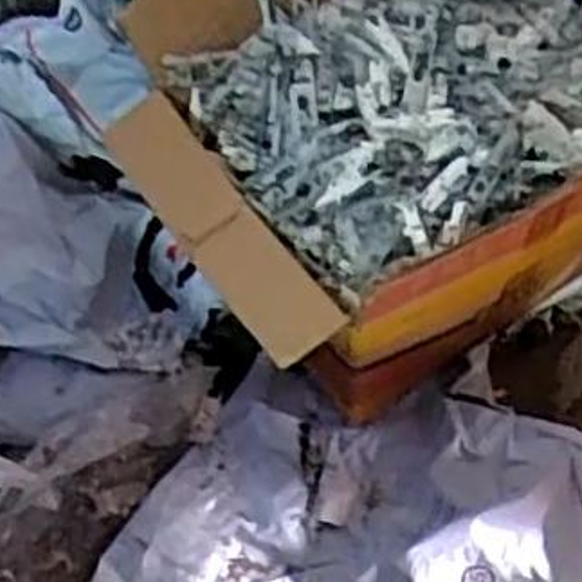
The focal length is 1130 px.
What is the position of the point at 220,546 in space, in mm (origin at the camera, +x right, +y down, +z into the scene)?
(-61, 222, 979)

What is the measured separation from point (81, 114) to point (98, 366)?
22.1 cm

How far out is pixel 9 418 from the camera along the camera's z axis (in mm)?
978

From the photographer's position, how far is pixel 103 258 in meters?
1.01

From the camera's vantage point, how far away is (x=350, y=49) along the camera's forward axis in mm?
972

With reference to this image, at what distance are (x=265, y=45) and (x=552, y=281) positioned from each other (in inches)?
12.82

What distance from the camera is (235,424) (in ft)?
3.36

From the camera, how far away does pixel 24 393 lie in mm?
967

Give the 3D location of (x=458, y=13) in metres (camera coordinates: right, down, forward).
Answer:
(0.143, -0.234, 0.977)

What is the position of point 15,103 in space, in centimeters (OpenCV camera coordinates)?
(-22.1, -15.0, 97.5)

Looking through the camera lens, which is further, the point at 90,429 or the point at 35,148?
the point at 35,148

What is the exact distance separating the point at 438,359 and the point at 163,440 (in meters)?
0.26

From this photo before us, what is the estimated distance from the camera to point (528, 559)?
89.0 centimetres

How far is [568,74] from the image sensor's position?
978mm

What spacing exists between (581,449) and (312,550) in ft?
0.82

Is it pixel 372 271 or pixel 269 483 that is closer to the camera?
pixel 372 271

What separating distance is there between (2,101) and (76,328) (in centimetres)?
19.1

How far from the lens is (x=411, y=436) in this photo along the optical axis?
0.99m

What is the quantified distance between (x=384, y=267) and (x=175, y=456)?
268 mm

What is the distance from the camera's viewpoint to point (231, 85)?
99.8cm
